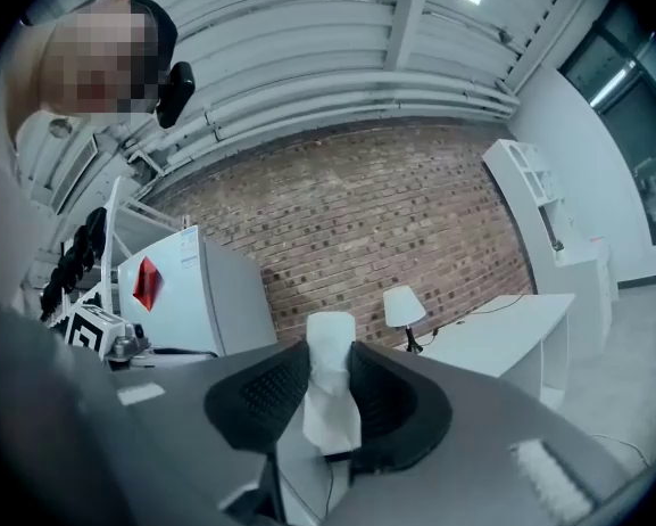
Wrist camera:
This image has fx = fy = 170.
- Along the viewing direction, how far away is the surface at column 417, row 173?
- It's about 114.4 centimetres away.
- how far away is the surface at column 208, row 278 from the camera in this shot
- Estimated at 50.2 centimetres.
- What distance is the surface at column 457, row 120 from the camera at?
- Estimated at 124.6 centimetres.
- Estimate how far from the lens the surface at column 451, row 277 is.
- The depth is 101.3 centimetres.
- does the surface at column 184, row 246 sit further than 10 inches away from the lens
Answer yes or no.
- yes
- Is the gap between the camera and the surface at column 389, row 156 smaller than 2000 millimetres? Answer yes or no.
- yes
